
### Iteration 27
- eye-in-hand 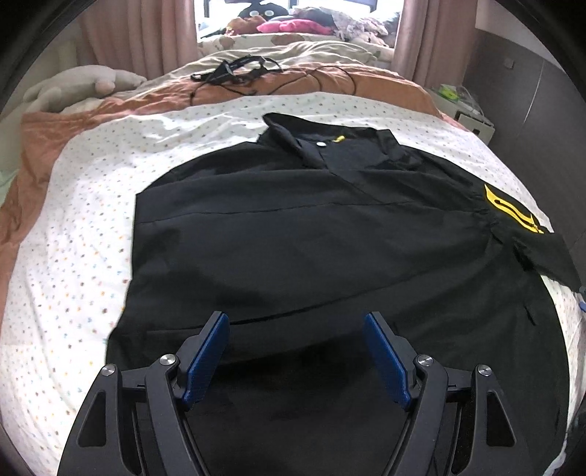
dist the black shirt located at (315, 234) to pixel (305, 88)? 0.420m.
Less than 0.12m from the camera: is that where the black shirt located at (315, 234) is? No.

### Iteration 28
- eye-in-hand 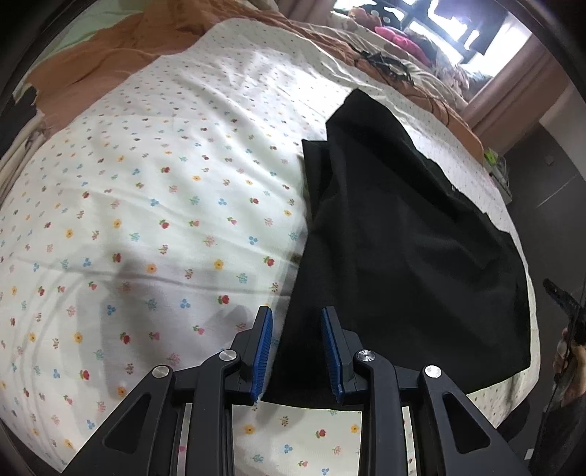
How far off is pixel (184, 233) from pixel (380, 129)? 0.255m.
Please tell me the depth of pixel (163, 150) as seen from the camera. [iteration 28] 0.182m.
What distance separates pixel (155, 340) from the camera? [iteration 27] 0.156m.

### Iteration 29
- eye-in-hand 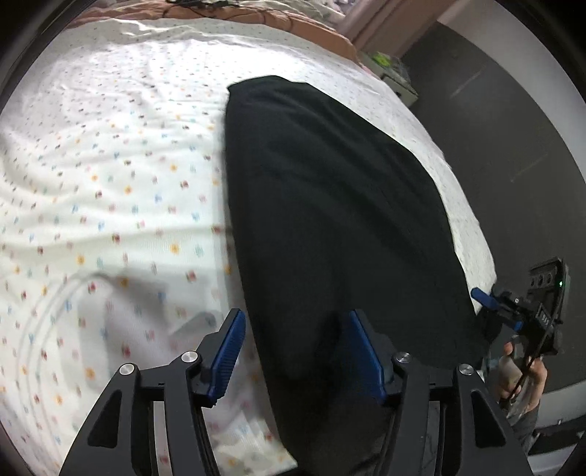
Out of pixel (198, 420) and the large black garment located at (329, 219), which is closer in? Pixel (198, 420).
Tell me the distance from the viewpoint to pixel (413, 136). 0.536m.

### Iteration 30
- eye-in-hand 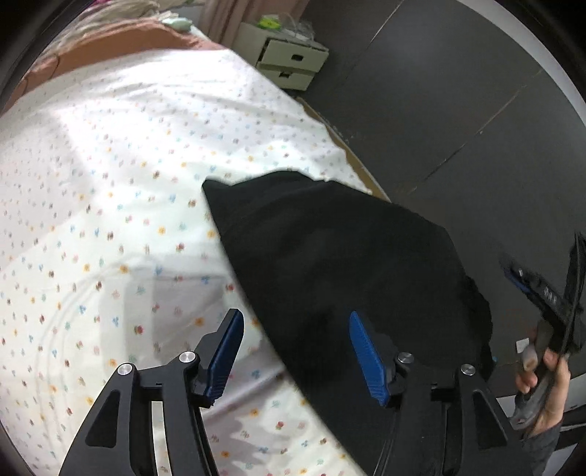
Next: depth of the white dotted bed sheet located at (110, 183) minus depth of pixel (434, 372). 0.124m.
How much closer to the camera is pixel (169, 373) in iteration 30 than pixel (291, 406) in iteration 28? 0.073m.
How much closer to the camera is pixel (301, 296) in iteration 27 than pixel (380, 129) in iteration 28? 0.049m.
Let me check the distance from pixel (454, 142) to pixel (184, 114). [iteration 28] 0.890m.
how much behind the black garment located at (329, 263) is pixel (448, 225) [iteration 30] 0.713m.
